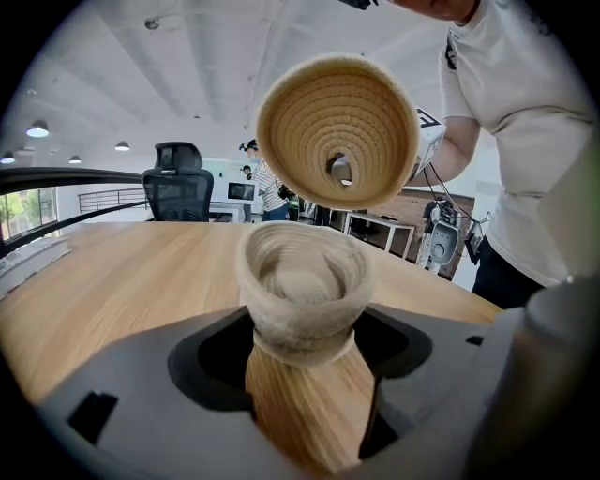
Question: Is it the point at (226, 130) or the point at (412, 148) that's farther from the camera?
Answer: The point at (226, 130).

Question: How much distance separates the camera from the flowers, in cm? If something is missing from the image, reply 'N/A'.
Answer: N/A

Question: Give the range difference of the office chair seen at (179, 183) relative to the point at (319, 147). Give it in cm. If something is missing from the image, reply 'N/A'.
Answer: 51.9 centimetres.

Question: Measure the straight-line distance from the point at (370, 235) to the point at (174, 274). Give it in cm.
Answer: 355.4 centimetres.

